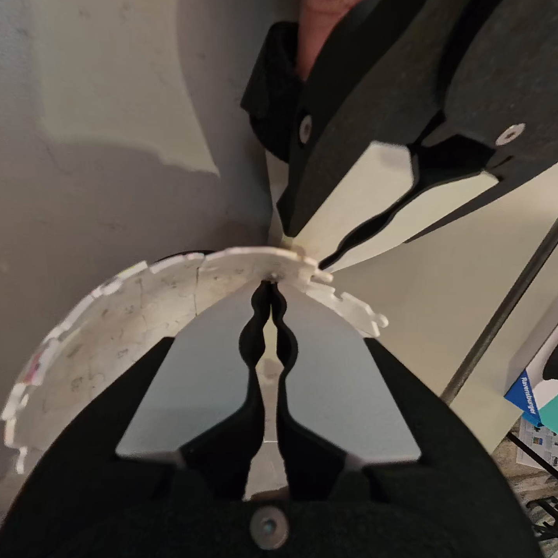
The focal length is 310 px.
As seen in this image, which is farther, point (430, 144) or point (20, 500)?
point (430, 144)

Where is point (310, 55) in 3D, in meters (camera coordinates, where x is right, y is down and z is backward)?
(0.008, -0.057, -0.088)

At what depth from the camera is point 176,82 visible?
12.7 cm

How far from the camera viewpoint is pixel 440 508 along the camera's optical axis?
5.2 centimetres

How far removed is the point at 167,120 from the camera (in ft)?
0.42

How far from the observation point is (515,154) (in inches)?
3.52

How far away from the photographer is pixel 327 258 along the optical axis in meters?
0.14

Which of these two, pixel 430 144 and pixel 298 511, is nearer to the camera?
pixel 298 511

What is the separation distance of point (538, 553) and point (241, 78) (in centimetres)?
16.1

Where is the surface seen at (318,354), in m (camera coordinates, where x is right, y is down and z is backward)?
(0.011, 0.022, -0.087)

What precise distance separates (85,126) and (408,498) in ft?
0.49

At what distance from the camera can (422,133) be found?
0.08 meters

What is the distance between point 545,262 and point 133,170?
31.3 cm

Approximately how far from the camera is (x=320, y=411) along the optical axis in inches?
2.74

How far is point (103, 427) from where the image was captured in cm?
6.4

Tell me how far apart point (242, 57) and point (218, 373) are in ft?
0.40

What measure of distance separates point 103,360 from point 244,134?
0.359ft

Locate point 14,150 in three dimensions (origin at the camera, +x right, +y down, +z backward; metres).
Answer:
(-0.093, -0.044, -0.114)

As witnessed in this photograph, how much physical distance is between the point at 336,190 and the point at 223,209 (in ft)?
0.24

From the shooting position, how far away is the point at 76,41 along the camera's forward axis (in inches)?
4.40
